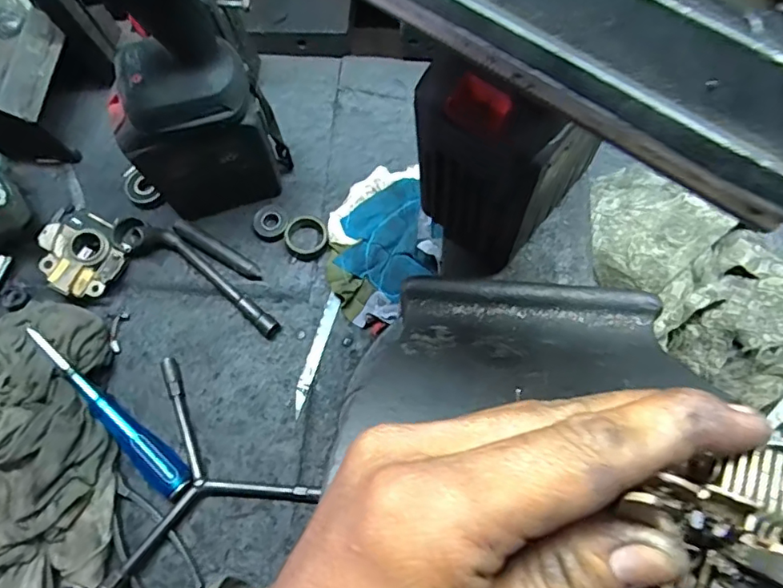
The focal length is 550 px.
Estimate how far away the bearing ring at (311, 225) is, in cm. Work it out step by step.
Edge pixels: (306, 215), (306, 261)
Actual size across the view: about 4.4 cm
Size in pixels = 261 - 215 = 46 px
Distance = focal length * actual size / size in pixels = 550 * 4.4 / 46 = 52.6 cm
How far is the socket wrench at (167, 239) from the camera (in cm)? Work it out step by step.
Edge pixels: (115, 222), (279, 324)
Actual size across the view: about 18.1 cm
Size in pixels = sqrt((279 - 115)^2 + (324 - 222)^2) = 193 px
Distance = focal length * actual size / size in pixels = 550 * 18.1 / 193 = 51.6 cm
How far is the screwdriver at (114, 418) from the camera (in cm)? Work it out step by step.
Edge pixels: (29, 326), (181, 494)
Actual size across the view: about 19.3 cm
Size in pixels = sqrt((181 - 29)^2 + (494 - 326)^2) = 227 px
Distance = focal length * actual size / size in pixels = 550 * 19.3 / 227 = 46.8 cm
